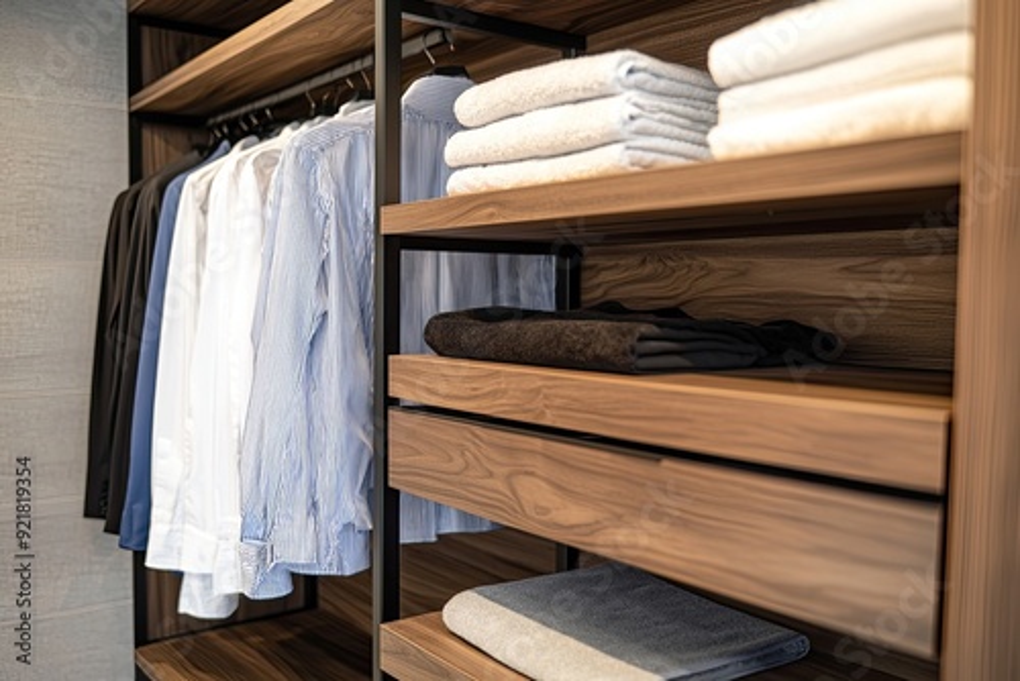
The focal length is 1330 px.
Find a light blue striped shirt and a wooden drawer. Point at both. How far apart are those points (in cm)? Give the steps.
Light blue striped shirt: at (339, 341), depth ≈ 204.0 cm
Wooden drawer: at (712, 412), depth ≈ 137.4 cm
Difference in the image plane ≈ 47.5 cm
Depth difference = 204.0 - 137.4 = 66.6 cm
Total distance = √(difference in the image plane² + depth difference²) = √(47.5² + 66.6²) = 81.8 cm
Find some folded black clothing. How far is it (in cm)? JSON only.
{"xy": [621, 339], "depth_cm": 150.7}
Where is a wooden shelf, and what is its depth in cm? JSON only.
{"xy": [700, 194], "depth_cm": 138.9}
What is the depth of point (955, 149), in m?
1.20
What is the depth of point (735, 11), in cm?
184.4
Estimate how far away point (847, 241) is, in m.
1.72
